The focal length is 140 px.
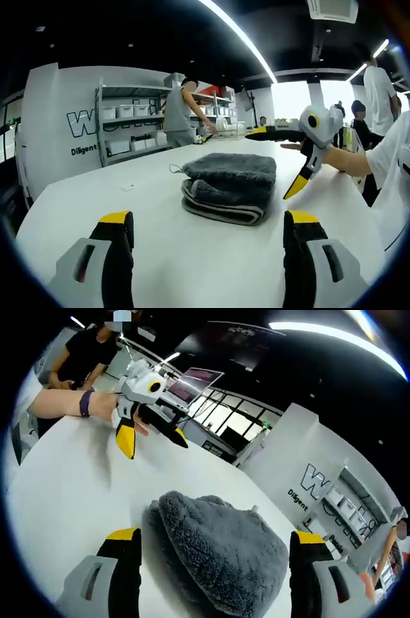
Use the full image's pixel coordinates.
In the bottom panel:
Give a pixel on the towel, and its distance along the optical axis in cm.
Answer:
(221, 557), 9.2 cm

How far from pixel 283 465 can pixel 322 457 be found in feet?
2.911

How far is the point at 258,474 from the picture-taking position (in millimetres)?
2657

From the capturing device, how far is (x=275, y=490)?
2451 millimetres

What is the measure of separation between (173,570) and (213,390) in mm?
6344

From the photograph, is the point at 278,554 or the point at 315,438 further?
the point at 315,438

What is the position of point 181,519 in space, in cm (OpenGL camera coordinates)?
(-2.7, -4.2, -10.8)

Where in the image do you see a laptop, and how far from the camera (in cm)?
(191,380), 59.0 cm

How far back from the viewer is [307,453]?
7.256ft

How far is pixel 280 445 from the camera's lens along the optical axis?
249.9 centimetres

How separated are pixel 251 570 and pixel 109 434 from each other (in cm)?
34.1

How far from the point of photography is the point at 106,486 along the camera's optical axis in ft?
0.454

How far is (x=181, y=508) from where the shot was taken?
11.8 cm

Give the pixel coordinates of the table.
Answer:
[64,483]

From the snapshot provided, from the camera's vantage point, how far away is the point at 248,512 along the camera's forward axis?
225mm

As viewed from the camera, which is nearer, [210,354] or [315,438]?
[210,354]

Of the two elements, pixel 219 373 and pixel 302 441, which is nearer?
pixel 219 373

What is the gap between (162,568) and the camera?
4.29 inches

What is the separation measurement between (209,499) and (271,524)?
41.3 cm

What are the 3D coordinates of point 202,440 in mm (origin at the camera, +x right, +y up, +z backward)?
(-176, 513, -2278)
